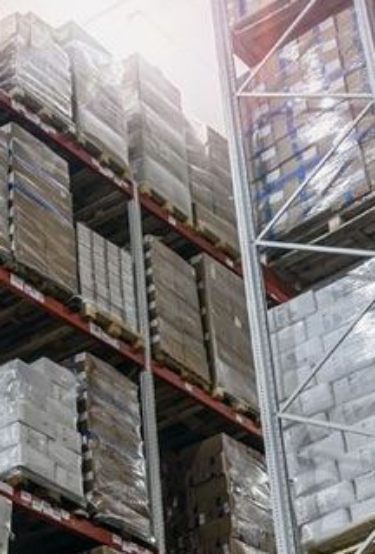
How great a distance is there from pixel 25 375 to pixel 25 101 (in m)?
2.47

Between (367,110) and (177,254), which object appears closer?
(367,110)

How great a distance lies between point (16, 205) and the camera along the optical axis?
9.80 meters

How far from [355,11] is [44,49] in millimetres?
3210

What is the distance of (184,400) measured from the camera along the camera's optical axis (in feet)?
35.5

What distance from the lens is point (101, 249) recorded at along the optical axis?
34.6 ft

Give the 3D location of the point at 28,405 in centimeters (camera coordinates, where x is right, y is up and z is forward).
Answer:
(-99, -80, 892)

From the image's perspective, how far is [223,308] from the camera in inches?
450

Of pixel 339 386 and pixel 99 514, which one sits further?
pixel 99 514

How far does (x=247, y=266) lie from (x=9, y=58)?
3687mm

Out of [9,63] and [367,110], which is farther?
[9,63]

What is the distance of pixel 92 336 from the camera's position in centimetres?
1001

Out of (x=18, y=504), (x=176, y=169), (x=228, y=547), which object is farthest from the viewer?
(x=176, y=169)

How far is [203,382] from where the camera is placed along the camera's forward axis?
1080cm

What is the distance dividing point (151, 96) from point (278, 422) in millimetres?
5457

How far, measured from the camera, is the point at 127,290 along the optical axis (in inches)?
418

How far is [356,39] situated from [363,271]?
1.69 meters

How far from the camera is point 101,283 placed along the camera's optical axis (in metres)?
10.4

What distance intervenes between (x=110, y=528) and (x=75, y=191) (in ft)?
10.1

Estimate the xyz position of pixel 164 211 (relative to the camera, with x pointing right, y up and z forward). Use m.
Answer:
(-0.19, 0.53, 11.54)

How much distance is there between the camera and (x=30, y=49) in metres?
10.9

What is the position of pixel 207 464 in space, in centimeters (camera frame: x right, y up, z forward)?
(15, -139, 1048)

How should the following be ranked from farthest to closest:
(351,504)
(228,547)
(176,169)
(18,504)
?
(176,169)
(228,547)
(18,504)
(351,504)
